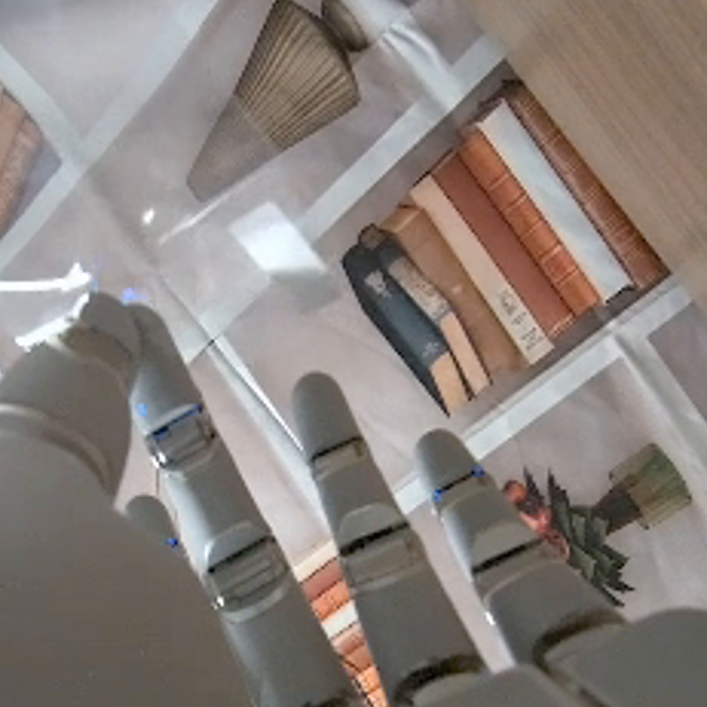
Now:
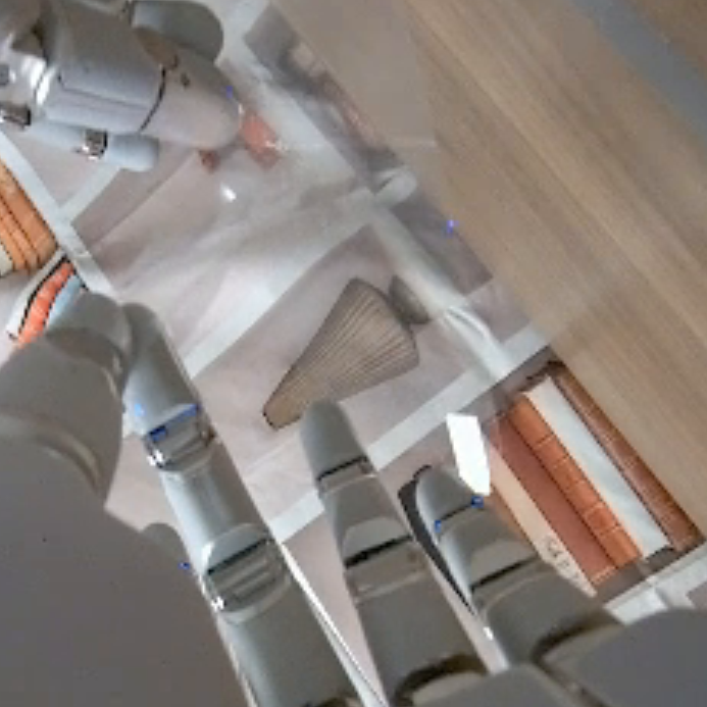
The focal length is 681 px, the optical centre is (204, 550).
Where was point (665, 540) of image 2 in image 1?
[627, 279]
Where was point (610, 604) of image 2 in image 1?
[567, 358]
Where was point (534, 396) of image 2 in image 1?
[487, 127]
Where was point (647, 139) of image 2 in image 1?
out of view
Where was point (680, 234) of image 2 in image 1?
out of view
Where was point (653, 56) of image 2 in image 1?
out of view
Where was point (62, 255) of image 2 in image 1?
out of view
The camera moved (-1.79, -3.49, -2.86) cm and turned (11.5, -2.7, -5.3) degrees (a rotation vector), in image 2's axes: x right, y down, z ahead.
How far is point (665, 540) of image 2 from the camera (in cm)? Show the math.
In image 1: (627, 279)
Lens distortion: small, but non-square pixels can throw off triangulation
Estimated depth ≈ 43.7 cm
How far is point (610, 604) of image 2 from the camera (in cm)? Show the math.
In image 1: (567, 358)
Lens distortion: small, but non-square pixels can throw off triangulation
Estimated depth ≈ 44.7 cm
